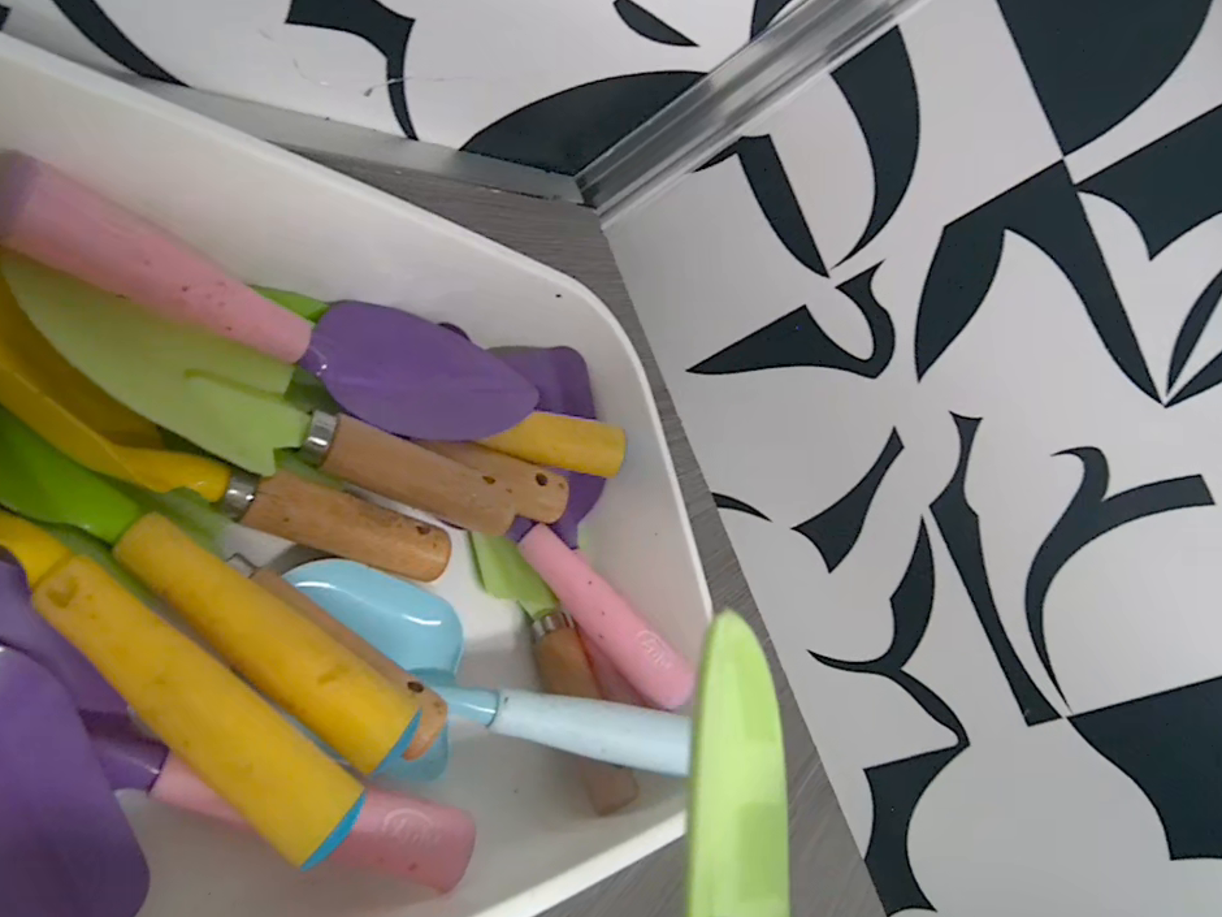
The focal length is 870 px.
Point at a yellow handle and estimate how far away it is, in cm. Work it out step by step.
Location: (272, 639)
Endpoints: (134, 524), (398, 745)
Apparent span = √((398 - 134)² + (745 - 524)²) = 344 px
Physical span ≈ 9.5 cm
Distance = focal length · physical span / apparent span = 870 · 9.5 / 344 = 24.0 cm
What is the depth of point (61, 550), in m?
0.231
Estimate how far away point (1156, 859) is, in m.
0.604
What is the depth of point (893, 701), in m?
0.675
